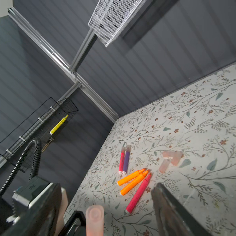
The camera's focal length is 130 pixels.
Prompt: What's the fingertip-to-target distance if the target is the pink-red pen @ column 138, row 192? Tell me briefly.
Response: Close to 33.4 cm.

